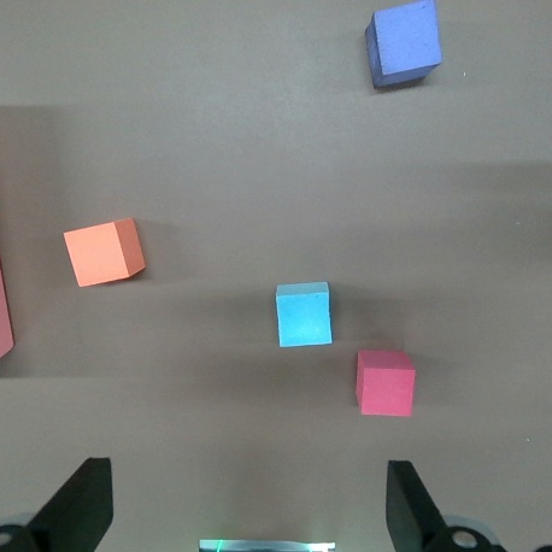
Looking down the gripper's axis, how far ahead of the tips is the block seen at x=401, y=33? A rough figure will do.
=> around 31 cm
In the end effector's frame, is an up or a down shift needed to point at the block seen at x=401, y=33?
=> up
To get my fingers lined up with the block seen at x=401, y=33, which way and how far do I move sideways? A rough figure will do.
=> 13 cm right
